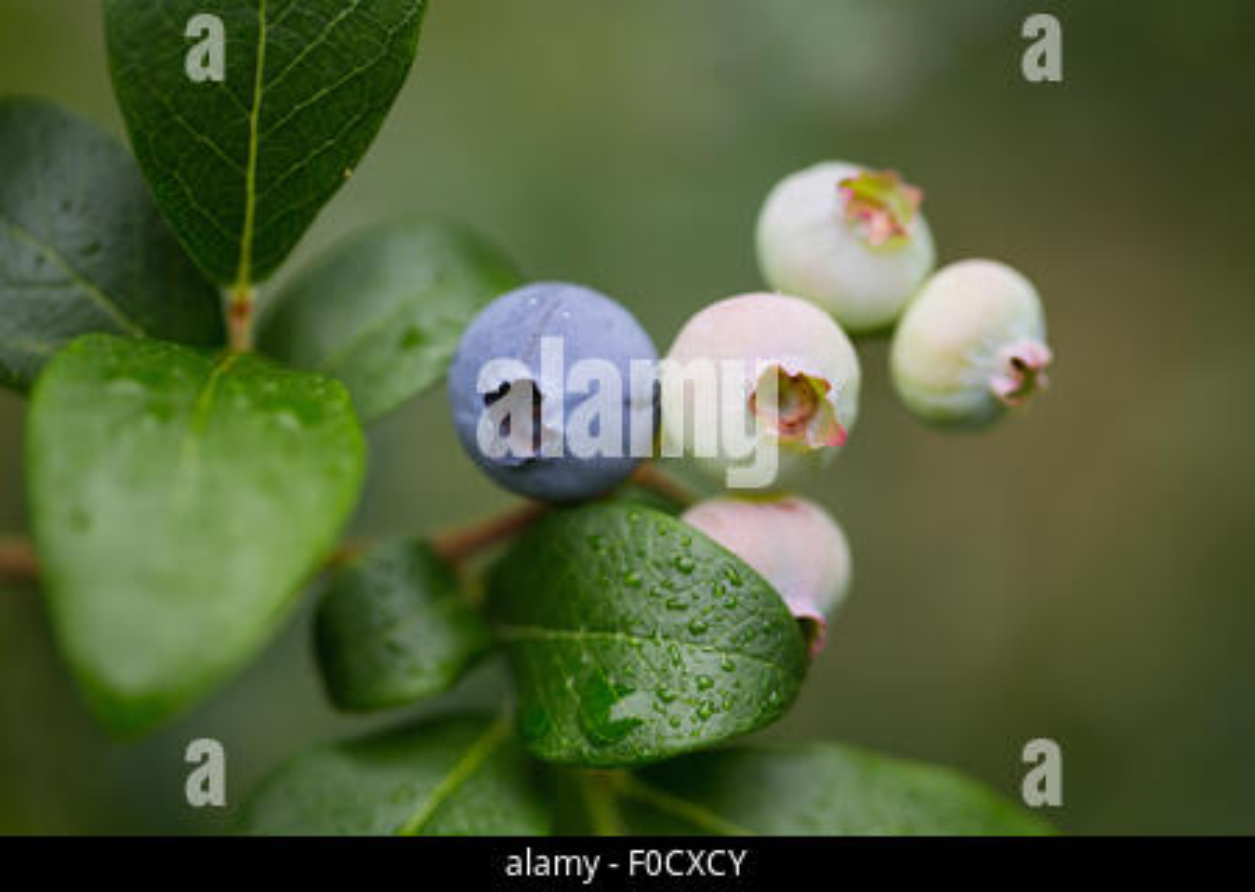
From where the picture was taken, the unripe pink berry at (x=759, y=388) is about 4 inches away.
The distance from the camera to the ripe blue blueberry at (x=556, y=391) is 4 inches.
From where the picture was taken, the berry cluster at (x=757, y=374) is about 4 inches away.
